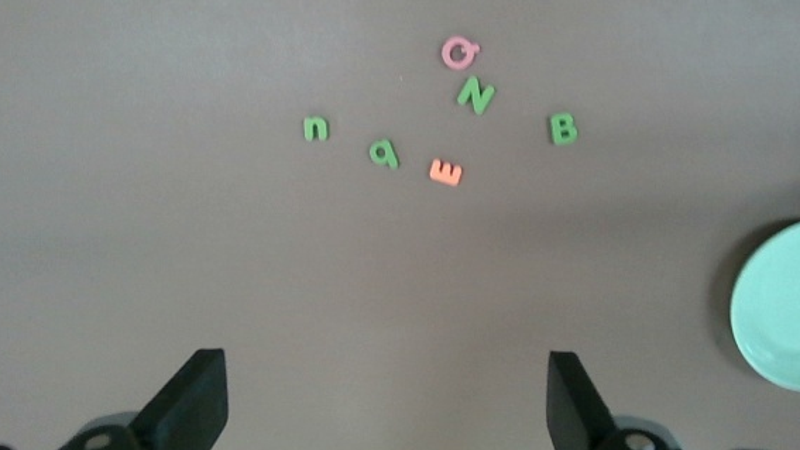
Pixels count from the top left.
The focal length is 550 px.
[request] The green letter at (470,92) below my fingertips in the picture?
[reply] No.
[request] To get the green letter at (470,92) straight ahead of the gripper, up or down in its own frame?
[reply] You'd move up.
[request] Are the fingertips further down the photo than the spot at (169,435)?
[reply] No.
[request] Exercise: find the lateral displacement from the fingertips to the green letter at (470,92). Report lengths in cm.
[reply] Close to 6.2 cm right.
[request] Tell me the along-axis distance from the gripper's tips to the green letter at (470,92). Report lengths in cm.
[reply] The green letter at (470,92): 42.4 cm.
